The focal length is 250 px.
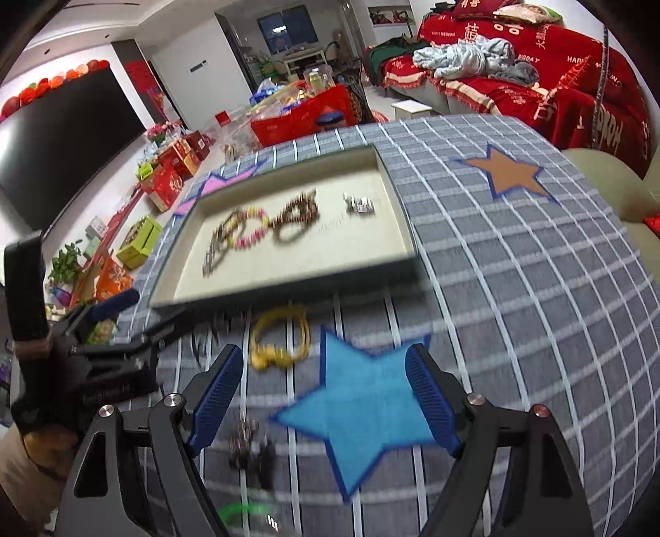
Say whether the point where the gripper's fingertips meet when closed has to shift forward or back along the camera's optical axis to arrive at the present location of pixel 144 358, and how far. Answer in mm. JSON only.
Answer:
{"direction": "back", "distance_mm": 19}

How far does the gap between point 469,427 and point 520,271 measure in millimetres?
184

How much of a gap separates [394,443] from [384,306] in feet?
0.354

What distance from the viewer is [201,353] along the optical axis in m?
0.225

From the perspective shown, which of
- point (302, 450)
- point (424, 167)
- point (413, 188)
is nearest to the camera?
point (302, 450)

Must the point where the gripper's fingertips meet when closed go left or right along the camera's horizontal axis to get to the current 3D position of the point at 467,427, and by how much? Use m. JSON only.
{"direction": "right", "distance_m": 0.045}

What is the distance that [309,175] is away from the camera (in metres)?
0.336

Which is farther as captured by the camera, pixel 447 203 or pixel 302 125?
pixel 302 125

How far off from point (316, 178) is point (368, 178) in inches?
2.98

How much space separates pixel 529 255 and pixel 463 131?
29.2 centimetres

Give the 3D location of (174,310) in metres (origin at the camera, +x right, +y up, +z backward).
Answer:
(-0.161, -0.030, -0.240)

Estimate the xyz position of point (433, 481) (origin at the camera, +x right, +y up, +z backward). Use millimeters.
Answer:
(71, -129, -114)

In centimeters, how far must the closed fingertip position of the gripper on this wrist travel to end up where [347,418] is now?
6.7

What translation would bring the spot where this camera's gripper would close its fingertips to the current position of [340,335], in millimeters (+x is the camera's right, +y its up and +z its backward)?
(12, -5, -70)

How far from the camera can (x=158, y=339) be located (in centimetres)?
13.2

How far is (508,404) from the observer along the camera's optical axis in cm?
12.6

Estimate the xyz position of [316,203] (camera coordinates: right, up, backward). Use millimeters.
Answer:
(-8, 92, -287)

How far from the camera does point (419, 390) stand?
94mm

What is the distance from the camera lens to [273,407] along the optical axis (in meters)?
0.177

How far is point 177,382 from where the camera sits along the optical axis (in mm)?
213

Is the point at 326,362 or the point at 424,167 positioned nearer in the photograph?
the point at 326,362

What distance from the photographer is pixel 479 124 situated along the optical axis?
0.344 metres

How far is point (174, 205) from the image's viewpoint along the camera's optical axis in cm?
190.4

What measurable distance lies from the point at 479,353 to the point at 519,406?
5.3 centimetres

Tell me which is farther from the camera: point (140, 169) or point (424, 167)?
point (140, 169)

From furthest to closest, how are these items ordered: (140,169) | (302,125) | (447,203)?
(140,169), (302,125), (447,203)

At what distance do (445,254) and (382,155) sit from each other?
21.4 centimetres
